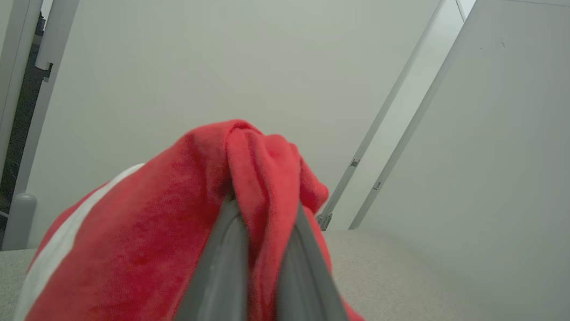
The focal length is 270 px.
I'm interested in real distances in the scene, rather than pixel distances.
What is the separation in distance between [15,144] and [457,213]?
1109 millimetres

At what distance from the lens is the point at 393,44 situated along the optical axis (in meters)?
0.968

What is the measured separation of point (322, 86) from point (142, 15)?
548mm

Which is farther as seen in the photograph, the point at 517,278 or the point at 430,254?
the point at 430,254

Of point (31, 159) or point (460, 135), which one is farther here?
point (460, 135)

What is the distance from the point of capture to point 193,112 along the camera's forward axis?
1.975 feet

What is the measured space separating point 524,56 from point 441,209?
0.502 m

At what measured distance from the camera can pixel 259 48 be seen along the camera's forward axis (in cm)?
62.5

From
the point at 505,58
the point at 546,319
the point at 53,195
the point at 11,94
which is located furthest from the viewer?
the point at 505,58

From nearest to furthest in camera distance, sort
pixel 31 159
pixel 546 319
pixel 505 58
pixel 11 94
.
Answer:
pixel 11 94 → pixel 31 159 → pixel 546 319 → pixel 505 58

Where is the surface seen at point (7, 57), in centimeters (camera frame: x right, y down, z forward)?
(-43.1, -15.9, 35.1)

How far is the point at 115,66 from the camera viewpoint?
45.3cm

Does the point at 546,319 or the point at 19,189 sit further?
the point at 546,319

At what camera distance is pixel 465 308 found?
22.97 inches

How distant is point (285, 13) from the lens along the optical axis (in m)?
0.620

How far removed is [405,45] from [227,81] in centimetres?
76.9

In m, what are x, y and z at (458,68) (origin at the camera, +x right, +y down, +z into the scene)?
(0.579, -0.310, 0.899)

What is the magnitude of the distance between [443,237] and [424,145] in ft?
1.006

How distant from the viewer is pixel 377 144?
1.148 m

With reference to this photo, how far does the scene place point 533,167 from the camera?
0.722 meters

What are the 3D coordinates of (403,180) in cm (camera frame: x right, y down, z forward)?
(43.4, 7.3, 101.2)

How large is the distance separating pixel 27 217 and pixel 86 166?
146mm

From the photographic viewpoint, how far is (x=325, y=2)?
26.76 inches
